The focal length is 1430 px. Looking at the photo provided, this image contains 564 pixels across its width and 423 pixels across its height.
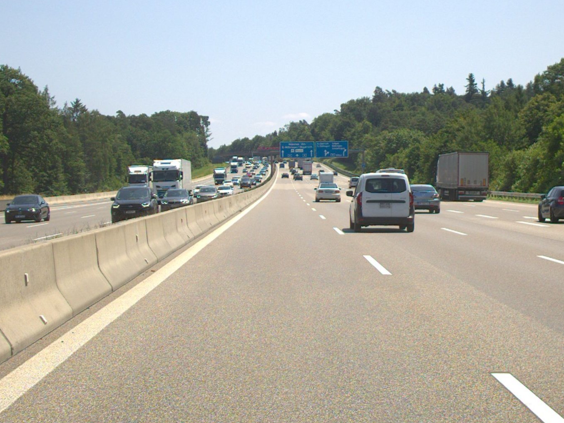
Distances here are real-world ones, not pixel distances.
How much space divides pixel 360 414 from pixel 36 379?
2737 millimetres

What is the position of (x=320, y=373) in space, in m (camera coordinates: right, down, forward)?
(0.30, 1.26, 11.15)

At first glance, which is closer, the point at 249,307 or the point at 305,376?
the point at 305,376

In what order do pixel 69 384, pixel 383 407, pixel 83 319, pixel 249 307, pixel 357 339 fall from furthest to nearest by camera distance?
pixel 249 307, pixel 83 319, pixel 357 339, pixel 69 384, pixel 383 407

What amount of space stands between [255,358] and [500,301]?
21.0 ft

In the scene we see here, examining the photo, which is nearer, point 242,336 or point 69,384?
point 69,384

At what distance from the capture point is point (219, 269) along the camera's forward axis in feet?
78.8

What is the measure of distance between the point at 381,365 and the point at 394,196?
1177 inches

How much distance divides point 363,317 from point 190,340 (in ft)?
9.73

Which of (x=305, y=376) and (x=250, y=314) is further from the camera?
(x=250, y=314)

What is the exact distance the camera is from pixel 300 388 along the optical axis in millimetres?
10392

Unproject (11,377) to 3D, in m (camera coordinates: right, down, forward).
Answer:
(-2.06, 1.26, 10.90)

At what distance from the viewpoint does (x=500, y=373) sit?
11.2m

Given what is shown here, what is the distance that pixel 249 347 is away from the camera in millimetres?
12825

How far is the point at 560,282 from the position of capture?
21261 mm

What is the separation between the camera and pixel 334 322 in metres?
15.1

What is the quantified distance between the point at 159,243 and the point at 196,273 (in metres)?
3.20

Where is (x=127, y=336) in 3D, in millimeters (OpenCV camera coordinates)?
(-1487, 1189, 13716)

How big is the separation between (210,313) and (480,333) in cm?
341

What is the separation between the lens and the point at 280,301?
17599 mm

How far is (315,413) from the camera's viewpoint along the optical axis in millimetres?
9300

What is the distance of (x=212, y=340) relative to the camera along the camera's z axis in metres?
13.3

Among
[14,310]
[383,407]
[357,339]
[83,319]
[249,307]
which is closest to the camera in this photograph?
[383,407]
